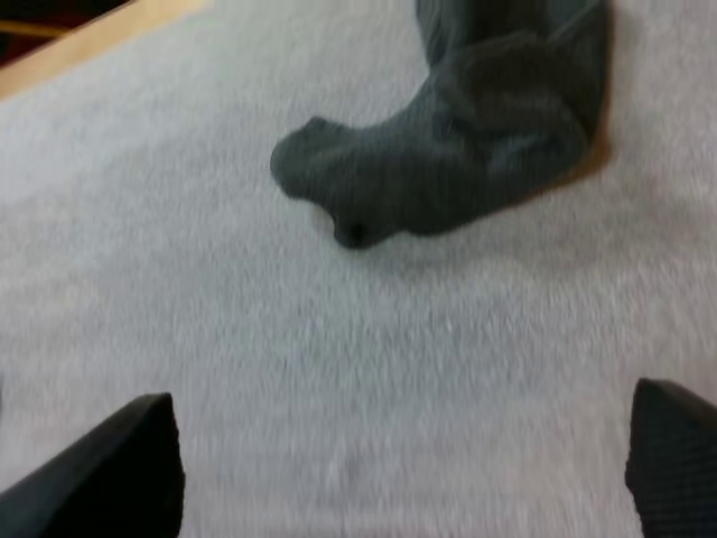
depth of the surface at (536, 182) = 36.8 cm
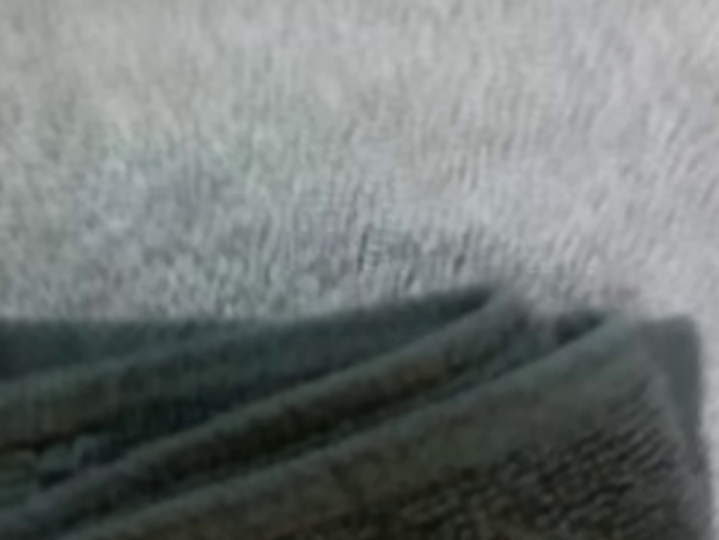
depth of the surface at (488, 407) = 17.9 cm
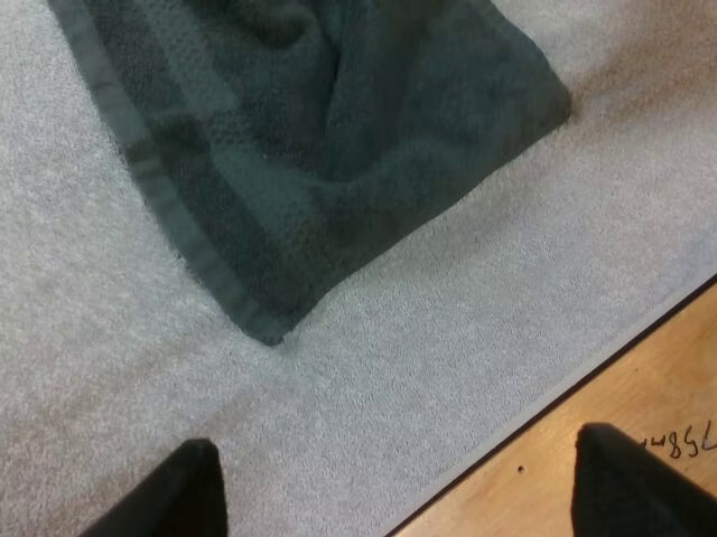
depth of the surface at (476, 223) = 43.5 cm
